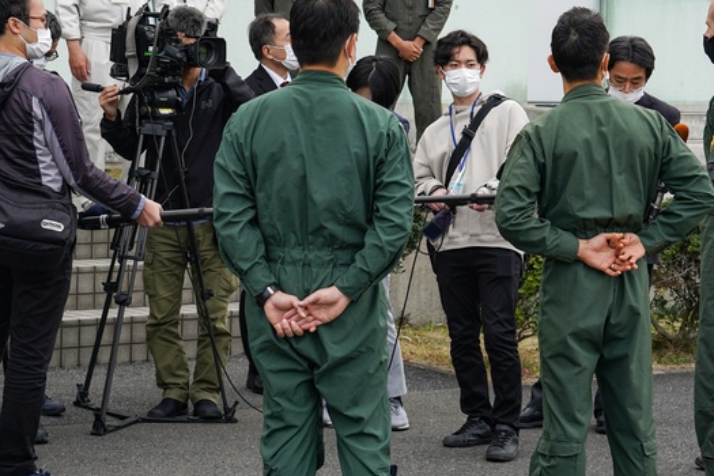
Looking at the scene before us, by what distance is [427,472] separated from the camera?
7157 mm

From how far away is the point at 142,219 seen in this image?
260 inches

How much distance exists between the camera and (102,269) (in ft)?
31.0

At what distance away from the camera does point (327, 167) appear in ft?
16.8

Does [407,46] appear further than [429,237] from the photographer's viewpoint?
Yes

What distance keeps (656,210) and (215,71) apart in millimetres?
2714

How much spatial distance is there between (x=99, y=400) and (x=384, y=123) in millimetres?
3739

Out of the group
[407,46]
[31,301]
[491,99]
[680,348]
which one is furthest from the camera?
[407,46]

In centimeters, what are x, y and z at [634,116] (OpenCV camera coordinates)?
(94, -41, 552)

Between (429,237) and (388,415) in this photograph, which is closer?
(388,415)

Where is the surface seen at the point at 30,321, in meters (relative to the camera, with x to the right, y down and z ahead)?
(-1.30, 0.33, 6.42)

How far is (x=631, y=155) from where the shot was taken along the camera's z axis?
550 cm

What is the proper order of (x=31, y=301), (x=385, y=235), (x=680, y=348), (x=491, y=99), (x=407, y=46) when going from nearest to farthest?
(x=385, y=235) → (x=31, y=301) → (x=491, y=99) → (x=680, y=348) → (x=407, y=46)

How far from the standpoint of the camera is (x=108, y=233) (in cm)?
1010

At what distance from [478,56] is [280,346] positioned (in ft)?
9.15

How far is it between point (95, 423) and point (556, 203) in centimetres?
303

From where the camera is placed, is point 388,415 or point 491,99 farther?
point 491,99

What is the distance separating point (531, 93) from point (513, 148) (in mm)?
10254

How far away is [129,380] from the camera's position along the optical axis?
893cm

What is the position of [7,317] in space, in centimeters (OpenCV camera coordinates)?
(-143, 33, 657)

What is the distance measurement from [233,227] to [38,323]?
5.16ft

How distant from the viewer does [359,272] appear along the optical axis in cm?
508

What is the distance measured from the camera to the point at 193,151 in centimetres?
791
